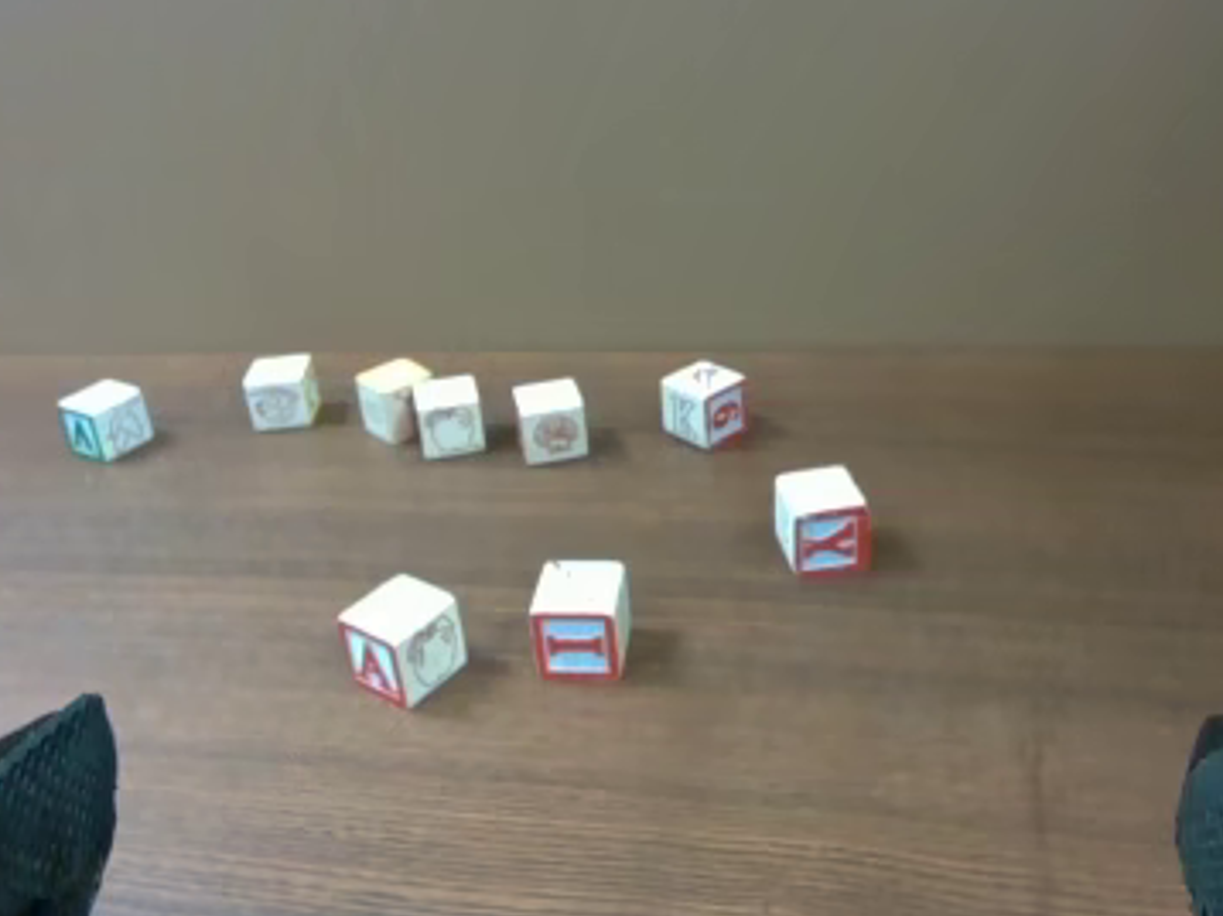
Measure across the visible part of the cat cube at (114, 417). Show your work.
True span ≈ 3.9 cm
Edges: (66, 434), (143, 408)
Apparent span = √((143 - 66)² + (434 - 408)²) = 81 px
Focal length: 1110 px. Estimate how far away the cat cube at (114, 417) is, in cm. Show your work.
Distance from the camera = focal length · true span / apparent span = 1110 · 3.9 / 81 = 53.4 cm
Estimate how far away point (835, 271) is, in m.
0.602
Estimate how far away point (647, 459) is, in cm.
51.5
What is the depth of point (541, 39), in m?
0.571
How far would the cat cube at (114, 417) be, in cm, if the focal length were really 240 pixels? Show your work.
Distance from the camera = focal length · true span / apparent span = 240 · 3.9 / 81 = 11.6 cm
